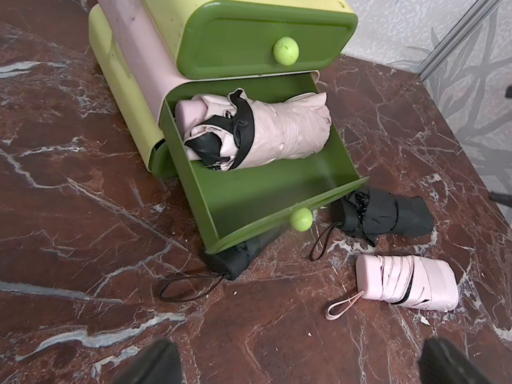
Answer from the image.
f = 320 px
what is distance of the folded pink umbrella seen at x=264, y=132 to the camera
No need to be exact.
0.31 meters
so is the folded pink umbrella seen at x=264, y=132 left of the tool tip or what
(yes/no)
yes
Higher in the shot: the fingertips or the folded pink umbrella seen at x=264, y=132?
the folded pink umbrella seen at x=264, y=132
